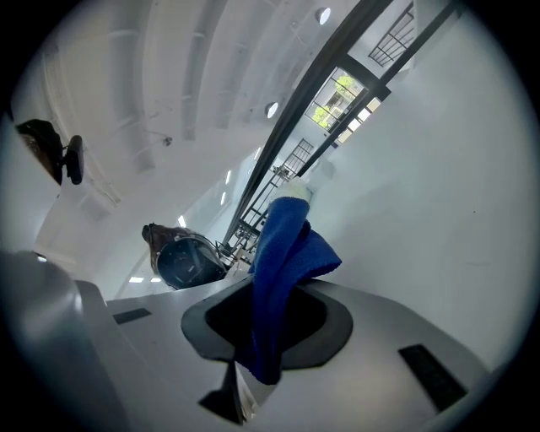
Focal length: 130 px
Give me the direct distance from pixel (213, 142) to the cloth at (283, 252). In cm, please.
About 465.4 cm, straight-line.
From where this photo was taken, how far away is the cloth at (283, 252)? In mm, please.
It's 88 mm away.
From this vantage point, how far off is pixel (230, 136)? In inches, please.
It's about 160.4 in away.
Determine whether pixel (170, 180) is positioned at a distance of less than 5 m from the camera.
yes
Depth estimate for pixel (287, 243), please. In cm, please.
I'd say 9.0 cm.
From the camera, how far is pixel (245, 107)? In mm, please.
I'd say 3972 mm.
